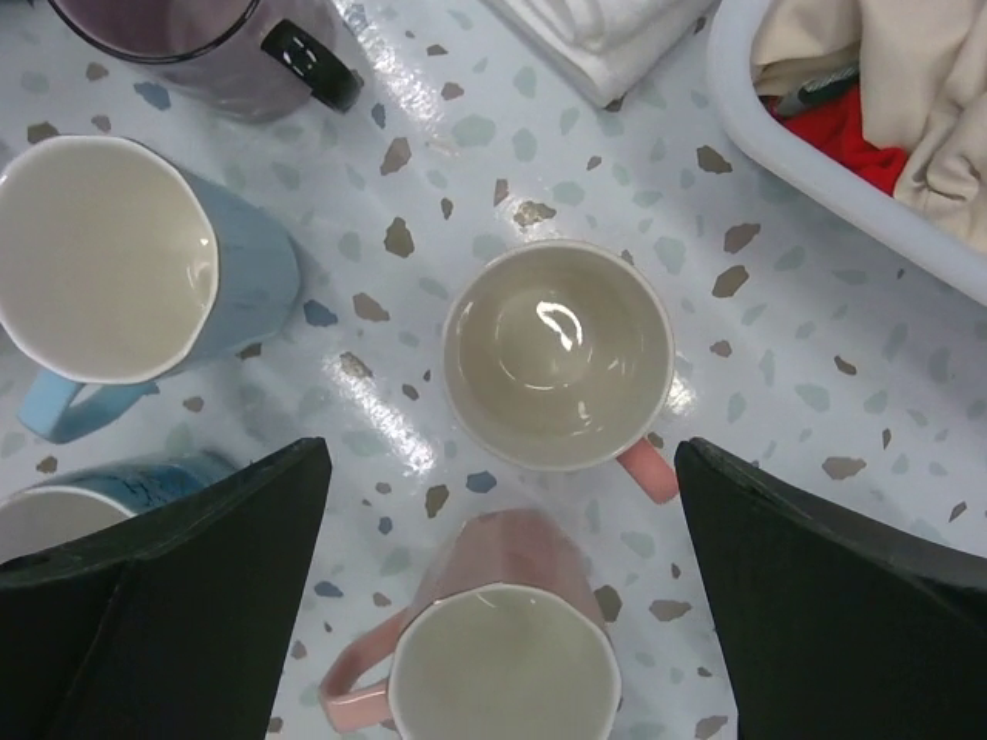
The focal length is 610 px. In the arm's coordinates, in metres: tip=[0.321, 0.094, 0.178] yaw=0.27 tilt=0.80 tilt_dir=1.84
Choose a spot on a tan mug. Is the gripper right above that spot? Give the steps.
Tan mug: pixel (560, 347)
Going straight down, the gripper lands at: (501, 411)
Offset right in the image ≈ 0.030 m
Offset up in the image ≈ 0.023 m
Image right, in the arm's axes = (cos(yaw), sin(yaw)) = (cos(0.27), sin(0.27)) = (0.964, 0.267)
Image up, in the arm's axes = (-sin(yaw), cos(yaw)) = (-0.267, 0.964)
Move = offset right × image right + offset up × image up = 0.030 × (0.964, 0.267) + 0.023 × (-0.267, 0.964) = (0.023, 0.030) m
Target = tip + move = (0.321, 0.094) + (0.023, 0.030) = (0.344, 0.124) m
Distance to move = √(0.023² + 0.030²) = 0.038 m
Lined up (within 0.02 m)? 0.038 ≥ 0.02, so no
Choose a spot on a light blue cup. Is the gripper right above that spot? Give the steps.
Light blue cup: pixel (142, 273)
Going straight down, the gripper lands at: (501, 411)
Offset right in the image ≈ -0.157 m
Offset up in the image ≈ 0.056 m
Image right, in the arm's axes = (cos(yaw), sin(yaw)) = (cos(0.27), sin(0.27)) = (0.964, 0.267)
Image up, in the arm's axes = (-sin(yaw), cos(yaw)) = (-0.267, 0.964)
Move = offset right × image right + offset up × image up = -0.157 × (0.964, 0.267) + 0.056 × (-0.267, 0.964) = (-0.166, 0.012) m
Target = tip + move = (0.321, 0.094) + (-0.166, 0.012) = (0.155, 0.106) m
Distance to move = √((-0.166)² + 0.012²) = 0.166 m
Lined up (within 0.02 m)? 0.166 ≥ 0.02, so no
